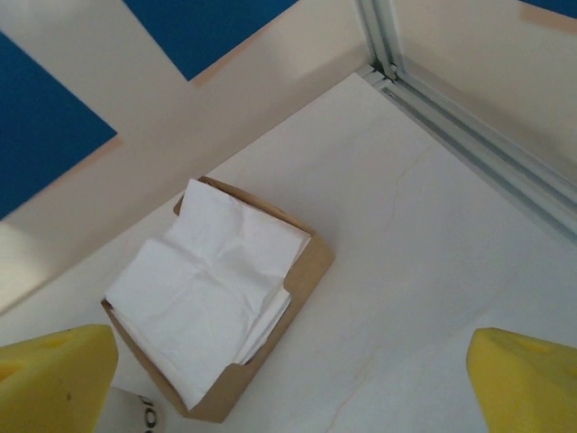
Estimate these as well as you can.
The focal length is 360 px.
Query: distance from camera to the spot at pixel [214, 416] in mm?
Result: 332 mm.
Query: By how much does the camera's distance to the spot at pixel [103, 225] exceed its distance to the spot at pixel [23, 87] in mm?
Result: 169 mm.
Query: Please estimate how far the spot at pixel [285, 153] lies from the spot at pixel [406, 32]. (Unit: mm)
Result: 238 mm.
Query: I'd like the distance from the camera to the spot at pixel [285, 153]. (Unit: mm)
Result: 518 mm.
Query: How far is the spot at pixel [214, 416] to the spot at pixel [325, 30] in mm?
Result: 511 mm.
